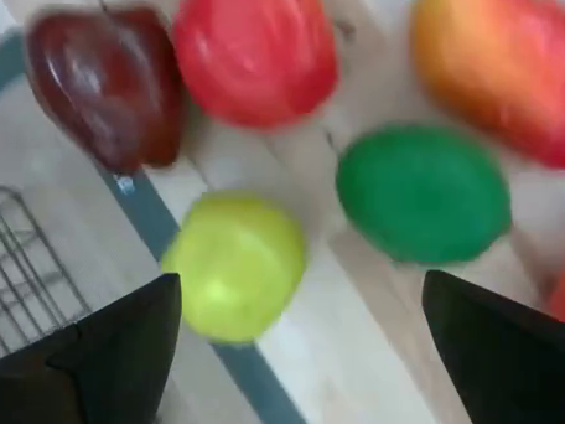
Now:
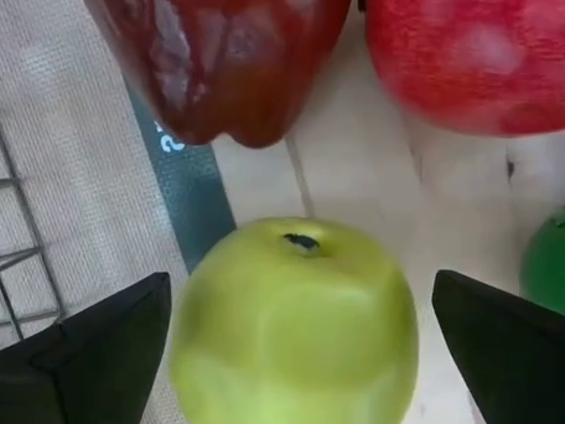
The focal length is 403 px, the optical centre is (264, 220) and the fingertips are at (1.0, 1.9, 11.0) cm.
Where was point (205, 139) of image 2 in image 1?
[132, 171]
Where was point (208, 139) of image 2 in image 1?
[135, 170]
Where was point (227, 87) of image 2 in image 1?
[133, 142]
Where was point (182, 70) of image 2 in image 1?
[108, 141]
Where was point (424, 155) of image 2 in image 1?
[275, 147]
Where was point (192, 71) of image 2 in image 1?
[114, 140]
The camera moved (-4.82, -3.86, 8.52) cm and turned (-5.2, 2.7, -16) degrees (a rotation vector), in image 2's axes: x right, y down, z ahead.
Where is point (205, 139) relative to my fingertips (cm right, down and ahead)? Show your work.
Match in image 1: (132, 171)
Lens distortion: small
Corrected for the turn = (132, 171) rotated by (5.2, -2.7, 16) degrees = (133, 94)
Shift in x = 133 − 205 = -72 px
Pixels from centre = 133 − 264 = -131 px
Depth = (focal length × move right − pixels from centre × move ahead) / shift = (403 × (-4.82) − (-131) × 8.52) / (-72) = (-1942.46 − (-1116.12)) / (-72) = -826.34 / (-72) = 11.5 cm
Right of the camera = (x − centre x) × depth / focal length = (205 − 264) × 11.5 / 403 = -1.7 cm
Down from the camera = (y − centre y) × depth / focal length = (139 − 220) × 11.5 / 403 = -2.3 cm
Offset = (right, down, depth) − fingertips = (-1.7, -2.3, 11.5) − (1.0, 1.9, 11.0) = (-2.7, -4.2, 0.5) cm
Between the fingers? no
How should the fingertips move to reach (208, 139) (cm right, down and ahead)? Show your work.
Match in image 1: (135, 170)
Lens distortion: small
Corrected for the turn = (135, 170) rotated by (5.2, -2.7, 16) degrees = (136, 94)
Shift in x = 136 − 208 = -72 px
Pixels from centre = 136 − 264 = -128 px
Depth = (focal length × move right − pixels from centre × move ahead) / shift = (403 × (-4.82) − (-128) × 8.52) / (-72) = (-1942.46 − (-1090.56)) / (-72) = -851.9 / (-72) = 11.8 cm
Right of the camera = (x − centre x) × depth / focal length = (208 − 264) × 11.8 / 403 = -1.6 cm
Down from the camera = (y − centre y) × depth / focal length = (139 − 220) × 11.8 / 403 = -2.4 cm
Offset = (right, down, depth) − fingertips = (-1.6, -2.4, 11.8) − (1.0, 1.9, 11.0) = (-2.6, -4.3, 0.8) cm
Between the fingers? no
